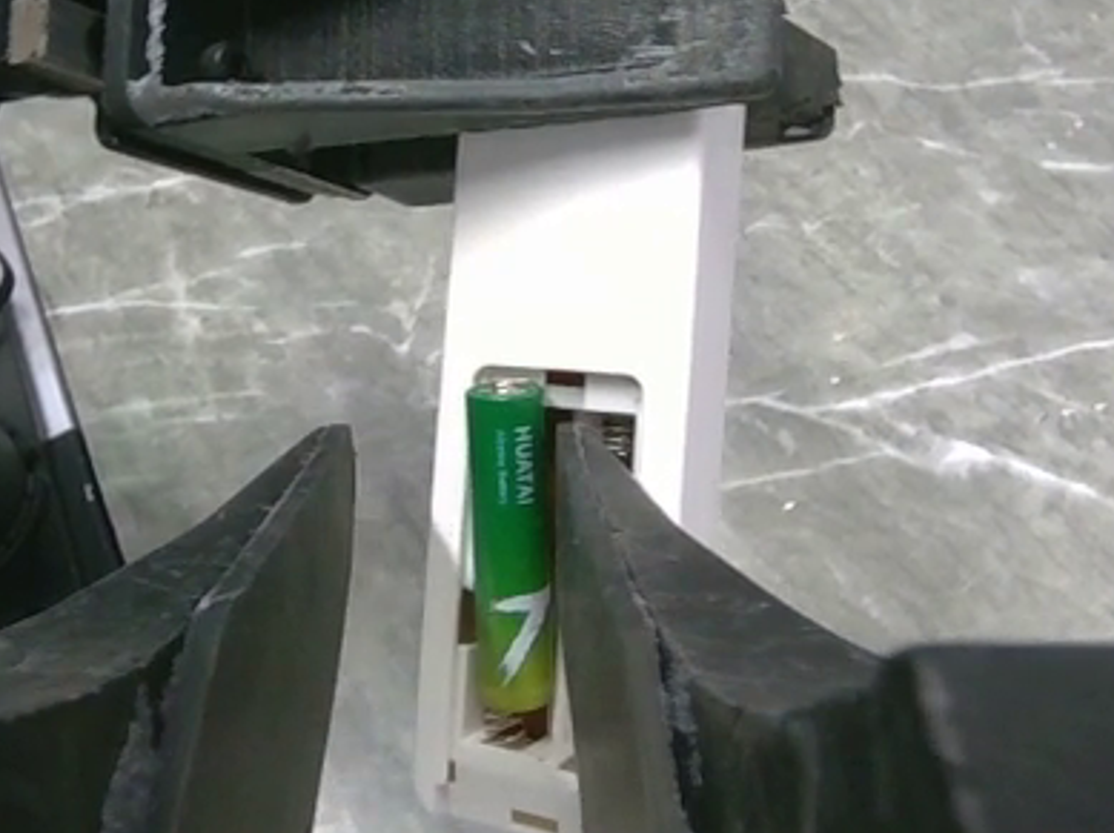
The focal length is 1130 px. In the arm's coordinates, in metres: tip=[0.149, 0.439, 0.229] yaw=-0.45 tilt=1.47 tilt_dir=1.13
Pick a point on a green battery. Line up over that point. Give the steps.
Green battery: pixel (511, 508)
Where the gripper would land: (451, 453)
Error right in the image ≈ 0.007 m
Error up in the image ≈ -0.008 m
Image right, in the arm's axes = (cos(yaw), sin(yaw)) = (cos(-0.45), sin(-0.45)) = (0.900, -0.435)
Image up, in the arm's axes = (-sin(yaw), cos(yaw)) = (0.435, 0.900)
Move = error right * image right + error up * image up = 0.007 * (0.900, -0.435) + (-0.008) * (0.435, 0.900) = (0.003, -0.010) m
New position = tip + move = (0.149, 0.439) + (0.003, -0.010) = (0.152, 0.429) m
Distance to move = sqrt(0.003^2 + (-0.010)^2) = 0.010 m
Lined up before the move (within 0.02 m)? 0.010 < 0.02, so yes
